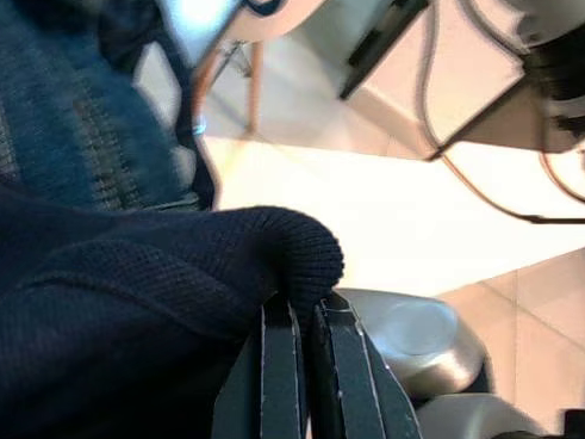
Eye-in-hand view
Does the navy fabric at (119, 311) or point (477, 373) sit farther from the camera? point (477, 373)
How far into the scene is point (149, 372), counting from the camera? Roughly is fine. about 78 mm
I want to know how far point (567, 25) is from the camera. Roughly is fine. about 245 mm
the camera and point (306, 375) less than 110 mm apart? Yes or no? yes
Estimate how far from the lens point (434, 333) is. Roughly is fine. about 372 mm
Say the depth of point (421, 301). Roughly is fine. about 391 mm
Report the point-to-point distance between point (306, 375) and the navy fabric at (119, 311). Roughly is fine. about 32 mm
